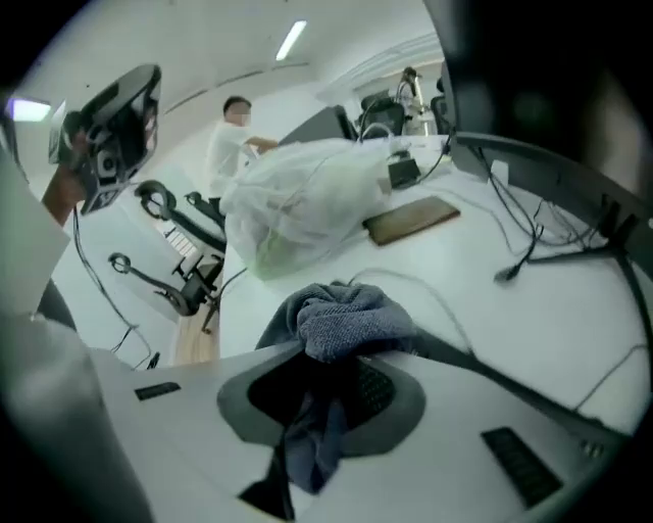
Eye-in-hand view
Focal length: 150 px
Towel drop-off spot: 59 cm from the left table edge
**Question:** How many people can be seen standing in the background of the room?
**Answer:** There is one person in the background.

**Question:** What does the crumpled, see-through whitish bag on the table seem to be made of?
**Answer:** It seems to be made of thin plastic.

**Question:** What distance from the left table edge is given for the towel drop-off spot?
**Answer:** 59 cm

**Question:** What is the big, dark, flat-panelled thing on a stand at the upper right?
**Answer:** A computer monitor.

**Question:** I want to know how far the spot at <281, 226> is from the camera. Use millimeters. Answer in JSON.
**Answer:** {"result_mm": 228}

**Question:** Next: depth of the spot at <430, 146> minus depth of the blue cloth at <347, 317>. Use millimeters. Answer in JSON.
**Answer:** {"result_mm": 407}

